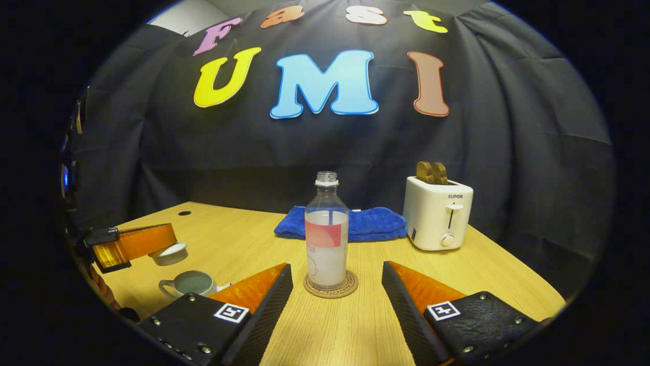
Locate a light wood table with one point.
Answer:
[346, 333]

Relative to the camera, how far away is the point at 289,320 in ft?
0.559

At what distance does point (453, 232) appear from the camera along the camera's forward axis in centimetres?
29.9

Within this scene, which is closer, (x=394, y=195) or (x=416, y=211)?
(x=416, y=211)

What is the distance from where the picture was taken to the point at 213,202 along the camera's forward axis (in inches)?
28.40

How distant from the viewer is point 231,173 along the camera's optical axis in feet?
2.223

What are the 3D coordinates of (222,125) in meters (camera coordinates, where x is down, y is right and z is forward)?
(-0.272, -0.430, 0.651)

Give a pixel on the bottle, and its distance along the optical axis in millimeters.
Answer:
(327, 237), 211 millimeters

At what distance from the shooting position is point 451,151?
50.9 centimetres

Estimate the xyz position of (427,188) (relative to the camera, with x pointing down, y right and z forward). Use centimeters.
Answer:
(1.1, 20.5, 33.3)

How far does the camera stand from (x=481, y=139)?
0.458 meters

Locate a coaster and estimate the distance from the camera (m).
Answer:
(333, 293), 0.224 m

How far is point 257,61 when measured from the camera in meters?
0.582

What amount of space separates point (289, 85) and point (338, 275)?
0.661m

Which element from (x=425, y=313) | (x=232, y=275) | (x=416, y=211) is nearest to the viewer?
(x=425, y=313)

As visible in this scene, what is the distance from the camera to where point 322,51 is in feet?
1.756

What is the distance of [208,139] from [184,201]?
1.326 ft

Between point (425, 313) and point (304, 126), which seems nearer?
point (425, 313)

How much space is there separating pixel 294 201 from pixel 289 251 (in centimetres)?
29.1

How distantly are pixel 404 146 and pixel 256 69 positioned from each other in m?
0.671
